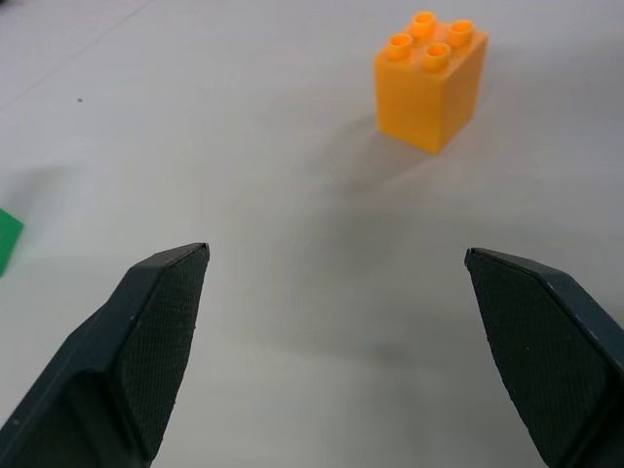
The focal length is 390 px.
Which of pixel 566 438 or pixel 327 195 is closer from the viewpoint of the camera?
pixel 566 438

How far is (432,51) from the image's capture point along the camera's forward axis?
0.494 feet

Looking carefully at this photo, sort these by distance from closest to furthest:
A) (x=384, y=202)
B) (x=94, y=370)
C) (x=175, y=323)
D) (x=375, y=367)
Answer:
1. (x=94, y=370)
2. (x=175, y=323)
3. (x=375, y=367)
4. (x=384, y=202)

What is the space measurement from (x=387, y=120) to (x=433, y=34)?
40mm

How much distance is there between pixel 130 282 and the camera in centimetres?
7.1

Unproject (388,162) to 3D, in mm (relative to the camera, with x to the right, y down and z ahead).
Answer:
(35, -33, 175)

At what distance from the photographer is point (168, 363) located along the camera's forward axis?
0.241 ft

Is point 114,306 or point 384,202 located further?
point 384,202

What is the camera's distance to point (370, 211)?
0.162 m

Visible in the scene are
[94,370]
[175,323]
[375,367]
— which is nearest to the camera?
[94,370]

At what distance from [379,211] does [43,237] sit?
0.603 feet

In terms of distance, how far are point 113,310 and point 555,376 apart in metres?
0.078

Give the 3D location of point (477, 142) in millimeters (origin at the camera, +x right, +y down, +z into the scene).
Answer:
(72, -40, 167)

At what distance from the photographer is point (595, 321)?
0.064 meters

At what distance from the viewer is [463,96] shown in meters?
0.162

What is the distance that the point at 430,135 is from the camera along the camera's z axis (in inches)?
6.55

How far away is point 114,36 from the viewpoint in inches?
13.65

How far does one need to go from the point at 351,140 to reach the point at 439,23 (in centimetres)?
6.1

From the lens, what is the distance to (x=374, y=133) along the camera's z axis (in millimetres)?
186

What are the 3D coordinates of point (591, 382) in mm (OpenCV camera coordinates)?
(45, 24, 61)

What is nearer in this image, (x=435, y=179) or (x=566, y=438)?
(x=566, y=438)

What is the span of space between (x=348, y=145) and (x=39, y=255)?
0.172 metres
